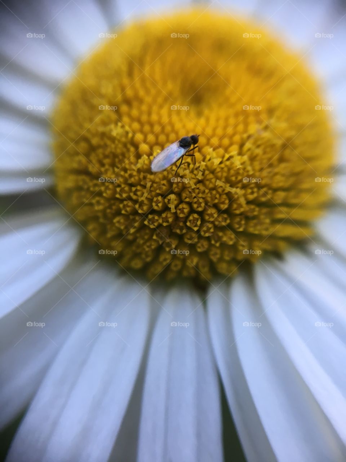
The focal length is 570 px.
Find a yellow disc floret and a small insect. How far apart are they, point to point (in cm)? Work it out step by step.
Yellow disc floret: pixel (230, 158), depth ≈ 3.2 cm
Small insect: pixel (174, 153), depth ≈ 3.1 cm
Offset across the image ≈ 0.3 cm
Depth offset = 3.2 - 3.1 = 0.1 cm
Straight-line distance = √(offset across the image² + depth offset²) = √(0.3² + 0.1²) = 0.3 cm
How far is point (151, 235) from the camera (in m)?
0.033
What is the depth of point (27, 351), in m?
0.034
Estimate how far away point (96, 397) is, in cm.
3.3
